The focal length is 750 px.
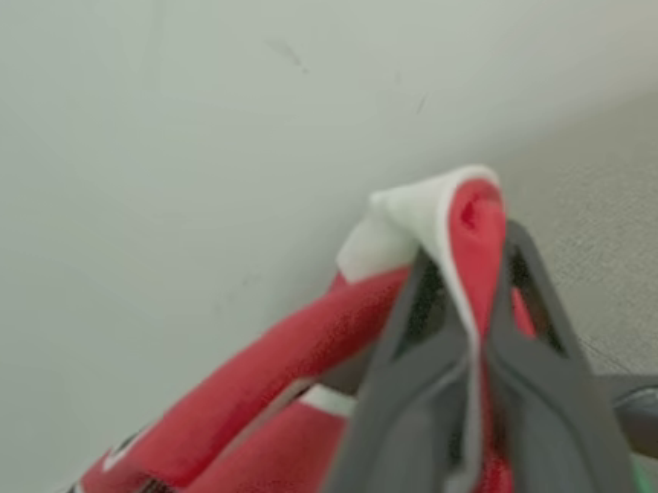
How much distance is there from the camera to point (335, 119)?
2.310 ft

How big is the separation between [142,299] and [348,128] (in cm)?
23.9

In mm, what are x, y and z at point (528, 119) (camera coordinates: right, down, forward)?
(243, -154, 874)

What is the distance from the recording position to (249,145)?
0.662 m

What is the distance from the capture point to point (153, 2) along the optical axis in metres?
0.558

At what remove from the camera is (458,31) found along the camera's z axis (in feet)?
2.446

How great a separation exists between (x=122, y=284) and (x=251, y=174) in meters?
0.138

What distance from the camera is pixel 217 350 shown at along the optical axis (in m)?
0.742

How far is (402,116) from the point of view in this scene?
0.751 metres

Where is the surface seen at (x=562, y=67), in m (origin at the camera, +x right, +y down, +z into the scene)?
(0.284, -0.218, 0.866)

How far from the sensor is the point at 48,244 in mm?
597

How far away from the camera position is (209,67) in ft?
1.990

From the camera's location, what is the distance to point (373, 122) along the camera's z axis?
733mm

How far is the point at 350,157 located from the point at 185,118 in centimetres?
18.0

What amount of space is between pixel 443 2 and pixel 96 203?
37.2cm

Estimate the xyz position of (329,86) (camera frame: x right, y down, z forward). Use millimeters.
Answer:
(1, -147, 682)
